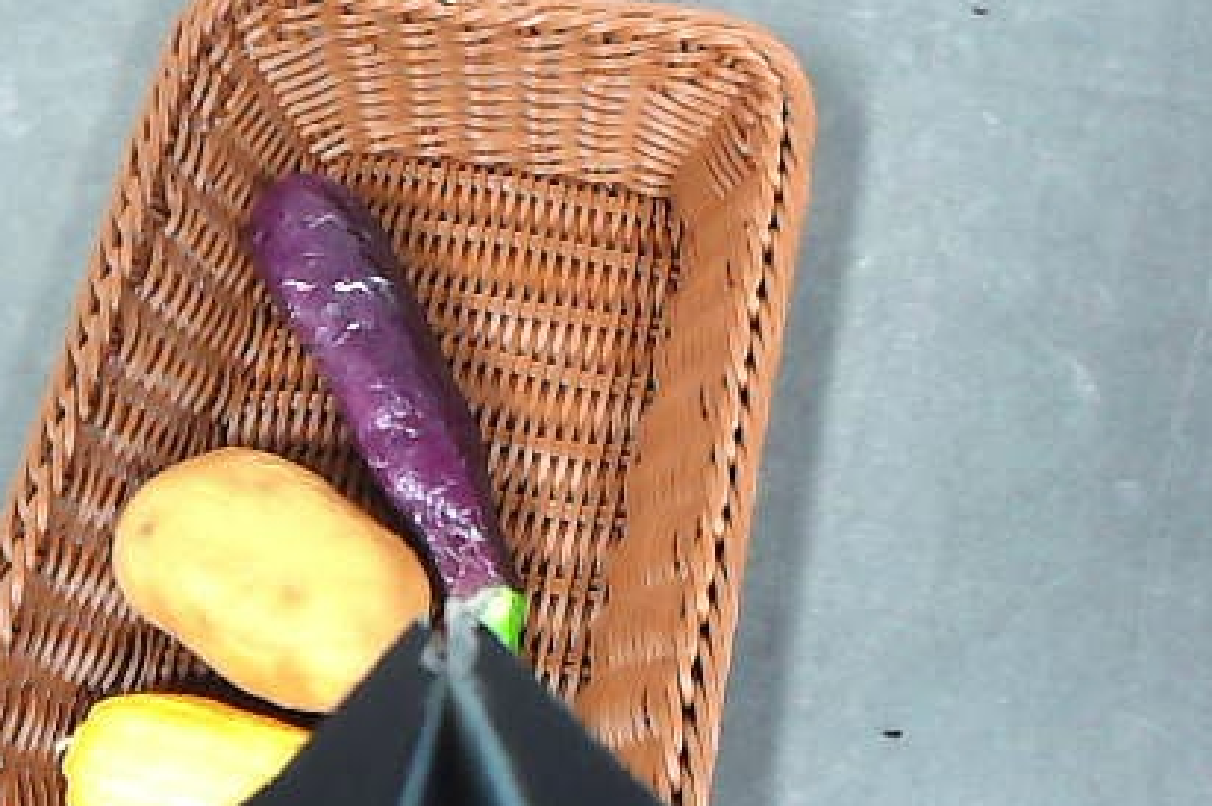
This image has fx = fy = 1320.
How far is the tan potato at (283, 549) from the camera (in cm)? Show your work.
True size ≈ 5.4 cm
Edge pixels: (200, 654), (332, 488)
Size in the image = √((332 − 200)² + (654 − 488)²) = 212 px
Depth = focal length × true size ÷ size in the image = 1320 × 5.4 ÷ 212 = 33.6 cm
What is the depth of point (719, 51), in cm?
38.3
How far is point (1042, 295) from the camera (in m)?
0.417
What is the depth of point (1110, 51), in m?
0.442
